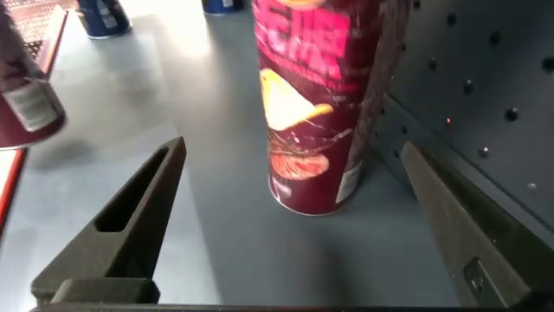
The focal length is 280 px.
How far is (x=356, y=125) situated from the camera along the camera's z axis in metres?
0.15

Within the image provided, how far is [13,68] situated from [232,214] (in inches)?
7.61

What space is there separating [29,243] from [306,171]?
0.22 meters

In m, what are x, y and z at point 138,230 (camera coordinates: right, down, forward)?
(-0.037, 0.021, 0.079)

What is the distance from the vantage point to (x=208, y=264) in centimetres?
20.0

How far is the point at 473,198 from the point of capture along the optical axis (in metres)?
0.09

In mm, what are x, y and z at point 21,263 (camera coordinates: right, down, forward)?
(-182, 79, 208)

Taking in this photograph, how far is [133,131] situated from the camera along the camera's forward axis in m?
0.29

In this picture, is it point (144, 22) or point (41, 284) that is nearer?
point (41, 284)

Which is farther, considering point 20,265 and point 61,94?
point 61,94

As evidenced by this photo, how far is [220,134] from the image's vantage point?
0.909ft

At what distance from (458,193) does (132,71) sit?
1.247 feet

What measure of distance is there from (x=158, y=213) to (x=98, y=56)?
1.290ft

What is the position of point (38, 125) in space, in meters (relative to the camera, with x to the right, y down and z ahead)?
(-0.194, -0.024, 0.237)

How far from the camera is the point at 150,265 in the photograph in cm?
8.6

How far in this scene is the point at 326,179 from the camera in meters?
0.18

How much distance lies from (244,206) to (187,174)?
62 millimetres

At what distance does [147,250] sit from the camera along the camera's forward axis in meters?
0.09

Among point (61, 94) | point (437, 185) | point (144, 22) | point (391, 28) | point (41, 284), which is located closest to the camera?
point (41, 284)

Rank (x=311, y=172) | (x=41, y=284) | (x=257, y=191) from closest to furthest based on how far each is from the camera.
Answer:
(x=41, y=284), (x=311, y=172), (x=257, y=191)

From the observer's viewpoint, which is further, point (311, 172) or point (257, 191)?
point (257, 191)

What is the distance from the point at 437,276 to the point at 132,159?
261 millimetres

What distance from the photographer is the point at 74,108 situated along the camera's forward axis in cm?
31.9
